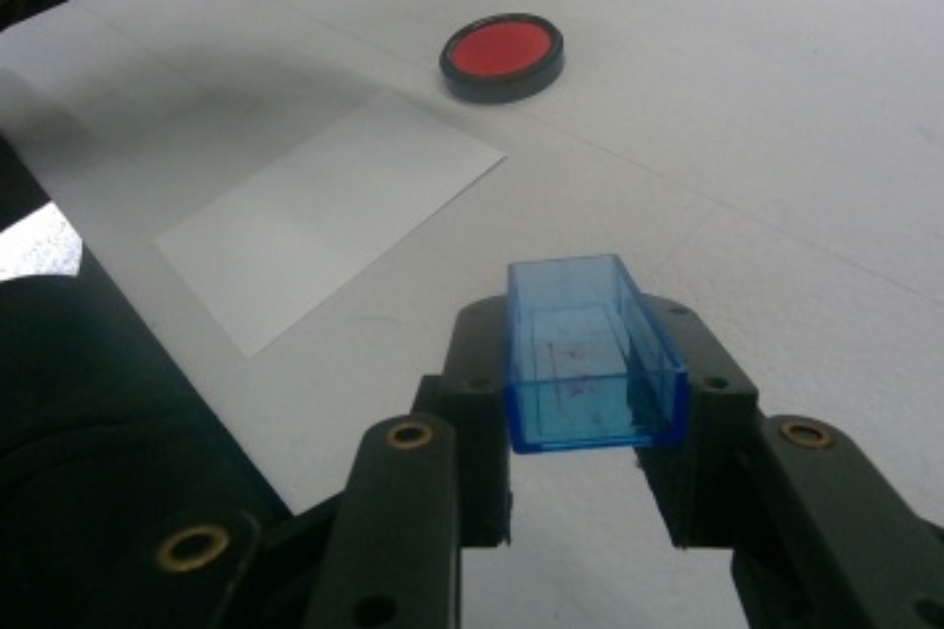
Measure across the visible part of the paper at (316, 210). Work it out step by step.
True size ≈ 14.5 cm
Edges: (202, 299), (433, 119)
Apparent size = √((433 − 202)² + (299 − 119)²) = 293 px
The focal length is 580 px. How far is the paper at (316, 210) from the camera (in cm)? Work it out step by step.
Depth = focal length × true size / apparent size = 580 × 14.5 / 293 = 28.7 cm
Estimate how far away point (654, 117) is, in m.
0.28
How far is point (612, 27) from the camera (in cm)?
33.3
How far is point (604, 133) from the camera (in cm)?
28.0
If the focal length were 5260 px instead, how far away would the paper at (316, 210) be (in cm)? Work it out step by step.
Depth = focal length × true size / apparent size = 5260 × 14.5 / 293 = 260.3 cm
